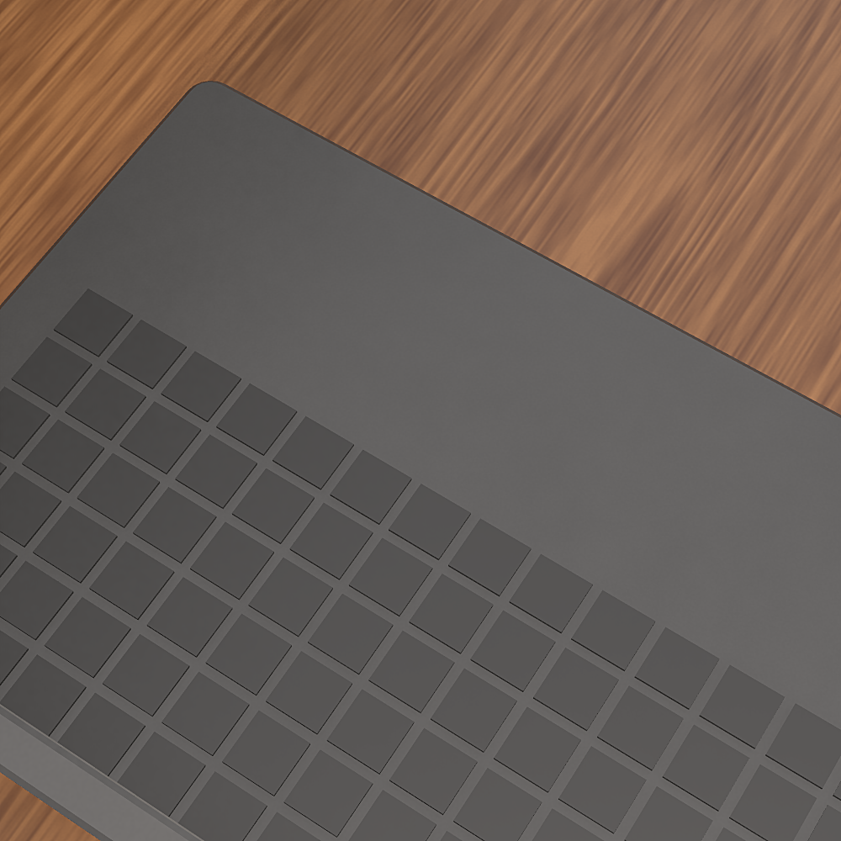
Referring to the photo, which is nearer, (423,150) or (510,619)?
(510,619)

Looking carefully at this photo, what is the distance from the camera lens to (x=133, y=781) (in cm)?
45.5

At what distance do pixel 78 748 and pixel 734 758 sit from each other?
16.6cm

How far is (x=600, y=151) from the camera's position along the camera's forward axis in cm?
55.8

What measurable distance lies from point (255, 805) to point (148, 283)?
0.515 feet

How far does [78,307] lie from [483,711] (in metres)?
0.165

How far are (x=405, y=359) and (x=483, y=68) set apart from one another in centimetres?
11.5

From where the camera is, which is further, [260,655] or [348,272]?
[348,272]

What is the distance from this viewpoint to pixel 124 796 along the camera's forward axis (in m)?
0.270

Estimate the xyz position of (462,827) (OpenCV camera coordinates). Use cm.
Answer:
(1.1, 10.1, 45.1)

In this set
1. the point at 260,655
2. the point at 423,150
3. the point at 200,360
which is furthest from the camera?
the point at 423,150

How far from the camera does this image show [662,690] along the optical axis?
18.32 inches

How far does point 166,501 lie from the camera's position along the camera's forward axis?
1.609 feet

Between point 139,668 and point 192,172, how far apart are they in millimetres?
155

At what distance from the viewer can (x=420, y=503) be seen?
490 millimetres

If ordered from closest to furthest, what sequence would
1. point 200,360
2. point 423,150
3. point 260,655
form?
point 260,655 → point 200,360 → point 423,150

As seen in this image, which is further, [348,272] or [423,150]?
[423,150]

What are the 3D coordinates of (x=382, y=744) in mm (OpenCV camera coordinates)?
(-10, 82, 459)

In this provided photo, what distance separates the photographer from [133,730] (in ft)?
1.514

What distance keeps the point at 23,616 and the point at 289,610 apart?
7.0 centimetres

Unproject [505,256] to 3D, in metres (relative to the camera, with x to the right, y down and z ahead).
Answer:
(0.025, -0.048, 0.527)

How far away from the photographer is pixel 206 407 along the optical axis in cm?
50.4

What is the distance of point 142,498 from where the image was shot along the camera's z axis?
49.1 centimetres
